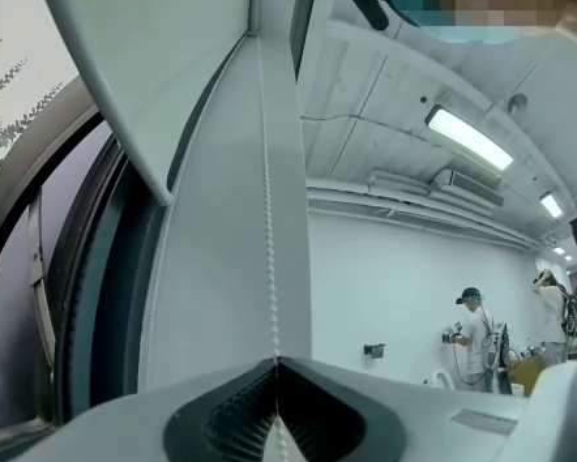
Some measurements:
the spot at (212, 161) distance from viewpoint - 34.5cm
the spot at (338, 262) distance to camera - 195.2cm
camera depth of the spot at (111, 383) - 12.9cm
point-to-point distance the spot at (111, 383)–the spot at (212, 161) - 37.4cm
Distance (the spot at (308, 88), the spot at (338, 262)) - 150.8cm
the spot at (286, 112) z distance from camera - 44.9cm
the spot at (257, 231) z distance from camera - 29.1cm
